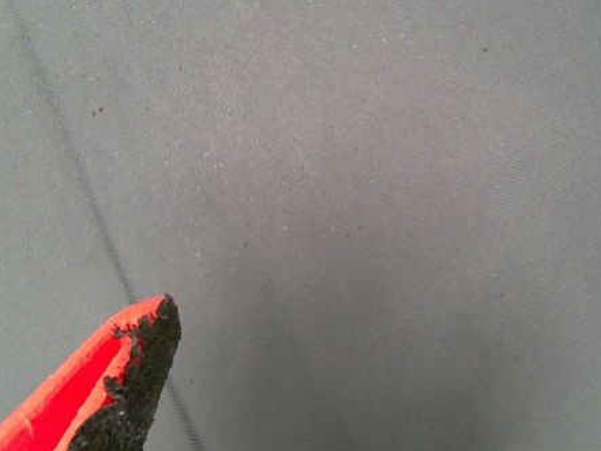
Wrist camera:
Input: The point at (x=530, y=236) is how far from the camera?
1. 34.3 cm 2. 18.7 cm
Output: 2.
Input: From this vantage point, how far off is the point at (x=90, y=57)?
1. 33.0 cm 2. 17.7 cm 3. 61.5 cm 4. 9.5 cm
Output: 2.
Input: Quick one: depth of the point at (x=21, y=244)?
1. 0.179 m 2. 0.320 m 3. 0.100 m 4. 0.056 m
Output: 1.
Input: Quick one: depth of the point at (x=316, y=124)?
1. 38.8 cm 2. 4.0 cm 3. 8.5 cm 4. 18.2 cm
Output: 4.
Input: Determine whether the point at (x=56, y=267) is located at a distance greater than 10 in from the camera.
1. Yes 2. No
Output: 2.
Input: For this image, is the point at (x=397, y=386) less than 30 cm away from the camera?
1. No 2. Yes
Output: 2.
